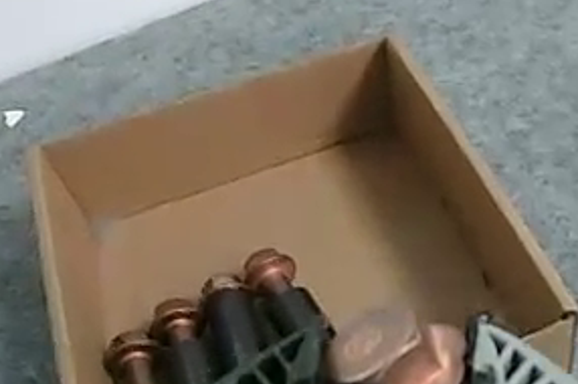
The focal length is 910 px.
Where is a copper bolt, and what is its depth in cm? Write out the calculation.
Position in the image: (397, 378)
Opposite edges: (330, 378), (461, 378)
Size in the image = 461 - 330 = 131 px
True size: about 1.8 cm
Distance from the camera = focal length * true size / size in the image = 910 * 1.8 / 131 = 12.5 cm
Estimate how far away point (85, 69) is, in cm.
45.9
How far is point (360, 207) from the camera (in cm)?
37.8
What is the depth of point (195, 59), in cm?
45.6
